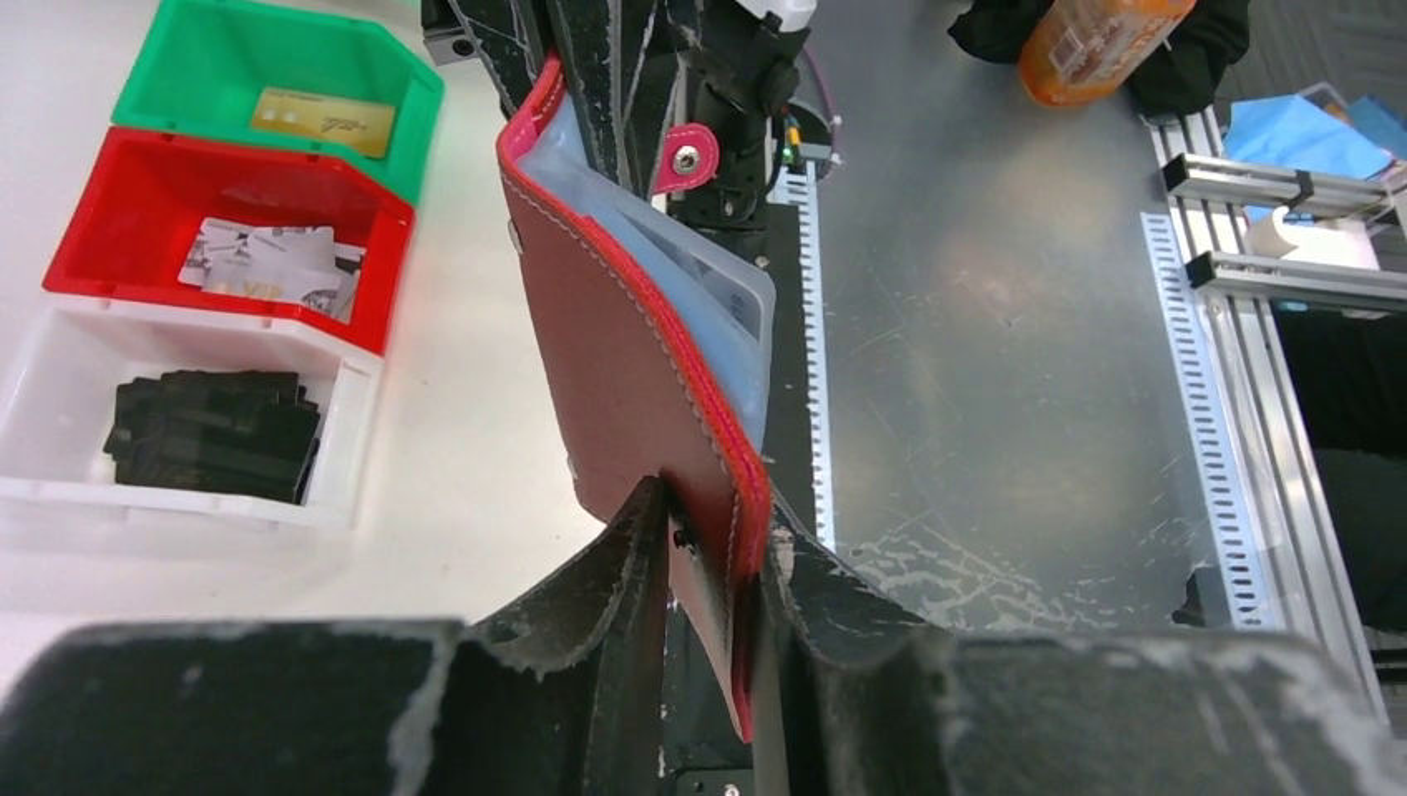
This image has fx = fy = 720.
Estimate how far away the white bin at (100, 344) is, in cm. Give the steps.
Real span ≈ 12.2 cm
Edges: (176, 511), (199, 310)
Span in pixels = √((199 - 176)² + (511 - 310)²) = 202 px
Depth = focal length × real span / span in pixels = 720 × 12.2 / 202 = 43.5 cm
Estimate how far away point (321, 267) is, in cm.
51.8
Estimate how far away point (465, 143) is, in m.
0.589
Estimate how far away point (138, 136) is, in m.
0.457
